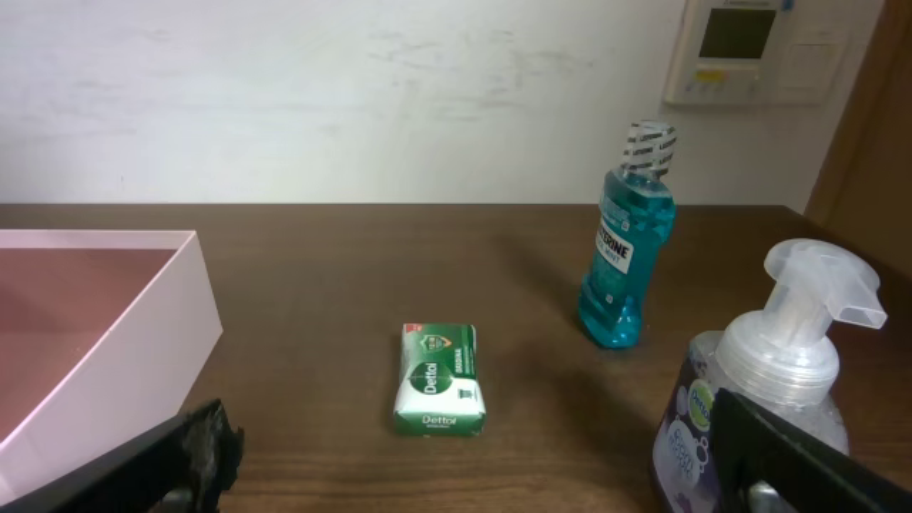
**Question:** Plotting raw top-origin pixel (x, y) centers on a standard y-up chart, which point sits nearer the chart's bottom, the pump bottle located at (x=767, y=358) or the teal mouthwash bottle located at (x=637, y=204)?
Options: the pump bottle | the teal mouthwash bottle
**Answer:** the teal mouthwash bottle

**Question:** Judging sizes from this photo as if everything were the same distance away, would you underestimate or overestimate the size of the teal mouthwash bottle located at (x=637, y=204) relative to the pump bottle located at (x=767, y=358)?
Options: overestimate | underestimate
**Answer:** underestimate

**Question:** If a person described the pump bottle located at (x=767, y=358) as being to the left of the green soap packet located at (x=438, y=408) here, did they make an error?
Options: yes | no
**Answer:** yes

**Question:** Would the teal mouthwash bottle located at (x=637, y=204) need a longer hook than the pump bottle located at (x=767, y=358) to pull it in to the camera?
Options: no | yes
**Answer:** yes

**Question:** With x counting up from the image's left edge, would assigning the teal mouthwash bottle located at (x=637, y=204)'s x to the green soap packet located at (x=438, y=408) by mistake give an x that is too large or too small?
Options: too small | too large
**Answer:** too large

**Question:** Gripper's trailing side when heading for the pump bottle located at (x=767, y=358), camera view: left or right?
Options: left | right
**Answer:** left

